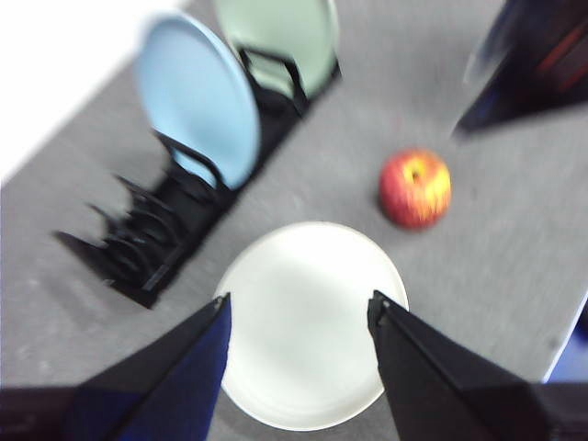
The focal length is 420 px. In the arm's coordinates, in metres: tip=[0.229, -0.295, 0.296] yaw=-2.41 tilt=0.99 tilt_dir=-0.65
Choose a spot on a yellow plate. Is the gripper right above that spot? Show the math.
Yellow plate: pixel (309, 340)
Where the gripper would land: (396, 436)
Offset right in the image ≈ -0.073 m
Offset up in the image ≈ 0.086 m
Image right, in the arm's axes = (cos(yaw), sin(yaw)) = (cos(-2.41), sin(-2.41)) = (-0.744, -0.668)
Image up, in the arm's axes = (-sin(yaw), cos(yaw)) = (0.668, -0.744)
Move = offset right × image right + offset up × image up = -0.073 × (-0.744, -0.668) + 0.086 × (0.668, -0.744) = (0.112, -0.015) m
Goal = tip + move = (0.229, -0.295) + (0.112, -0.015) = (0.341, -0.310) m
Length of the move = √(0.112² + (-0.015)²) = 0.113 m
Lined up (within 0.02 m)? 0.113 ≥ 0.02, so no
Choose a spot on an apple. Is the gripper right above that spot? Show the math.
Apple: pixel (415, 187)
Where the gripper would land: (396, 436)
Offset right in the image ≈ 0.053 m
Offset up in the image ≈ 0.201 m
Image right, in the arm's axes = (cos(yaw), sin(yaw)) = (cos(-2.41), sin(-2.41)) = (-0.744, -0.668)
Image up, in the arm's axes = (-sin(yaw), cos(yaw)) = (0.668, -0.744)
Move = offset right × image right + offset up × image up = 0.053 × (-0.744, -0.668) + 0.201 × (0.668, -0.744) = (0.095, -0.185) m
Goal = tip + move = (0.229, -0.295) + (0.095, -0.185) = (0.324, -0.480) m
Length of the move = √(0.095² + (-0.185)²) = 0.208 m
Lined up (within 0.02 m)? 0.208 ≥ 0.02, so no
